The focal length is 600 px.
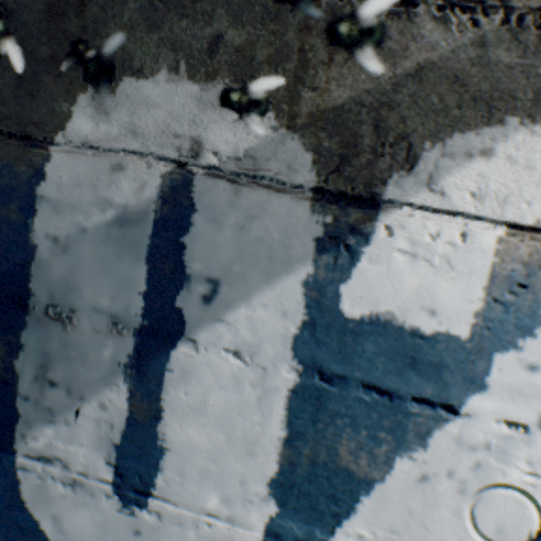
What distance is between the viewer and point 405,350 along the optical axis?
1.15 metres

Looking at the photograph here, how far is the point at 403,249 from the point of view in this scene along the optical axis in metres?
1.09

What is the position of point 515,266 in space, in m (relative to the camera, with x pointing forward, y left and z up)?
(1.09, -0.39, 0.02)

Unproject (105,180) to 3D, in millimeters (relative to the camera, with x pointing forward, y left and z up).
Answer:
(1094, 312, 170)

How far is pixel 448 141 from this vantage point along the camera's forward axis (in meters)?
1.03

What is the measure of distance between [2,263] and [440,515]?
92 centimetres

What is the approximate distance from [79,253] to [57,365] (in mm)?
242

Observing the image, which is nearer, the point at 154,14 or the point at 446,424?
the point at 154,14

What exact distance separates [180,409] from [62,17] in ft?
2.56

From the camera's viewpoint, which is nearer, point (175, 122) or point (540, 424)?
point (175, 122)

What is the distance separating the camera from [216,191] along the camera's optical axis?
109 centimetres

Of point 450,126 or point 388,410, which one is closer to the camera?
point 450,126

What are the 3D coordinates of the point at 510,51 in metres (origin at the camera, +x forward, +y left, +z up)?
(0.98, -0.38, 0.35)

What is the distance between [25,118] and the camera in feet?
3.50

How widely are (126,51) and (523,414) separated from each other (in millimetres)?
919

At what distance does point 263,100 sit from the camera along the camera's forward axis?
0.36 meters

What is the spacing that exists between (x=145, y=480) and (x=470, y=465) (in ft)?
1.95

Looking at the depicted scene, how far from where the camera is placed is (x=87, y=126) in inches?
41.9

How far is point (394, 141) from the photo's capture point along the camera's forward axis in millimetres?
1038

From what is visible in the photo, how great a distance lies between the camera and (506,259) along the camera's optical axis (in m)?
1.09

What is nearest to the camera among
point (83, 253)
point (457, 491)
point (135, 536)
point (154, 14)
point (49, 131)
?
point (154, 14)

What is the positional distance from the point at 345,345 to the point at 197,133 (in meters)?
0.46

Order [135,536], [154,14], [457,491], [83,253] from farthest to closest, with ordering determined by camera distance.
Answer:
[135,536] > [457,491] > [83,253] > [154,14]
